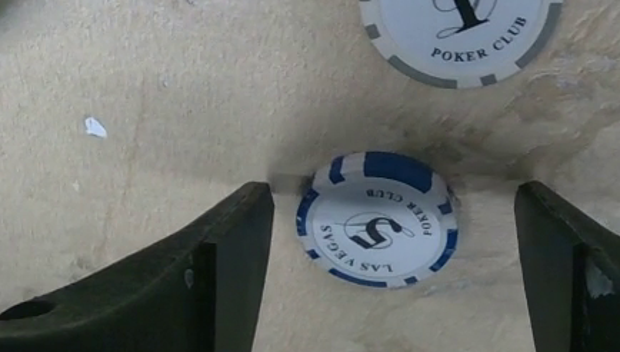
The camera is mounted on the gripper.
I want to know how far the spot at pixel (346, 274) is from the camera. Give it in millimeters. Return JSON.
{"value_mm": 165}

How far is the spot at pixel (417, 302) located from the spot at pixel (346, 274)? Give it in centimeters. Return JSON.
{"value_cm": 2.7}

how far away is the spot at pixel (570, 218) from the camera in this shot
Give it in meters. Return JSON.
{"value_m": 0.111}

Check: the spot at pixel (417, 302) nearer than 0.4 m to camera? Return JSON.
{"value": true}

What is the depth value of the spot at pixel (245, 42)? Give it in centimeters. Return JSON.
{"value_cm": 13.6}

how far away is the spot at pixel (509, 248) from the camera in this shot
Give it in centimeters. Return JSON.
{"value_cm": 15.8}

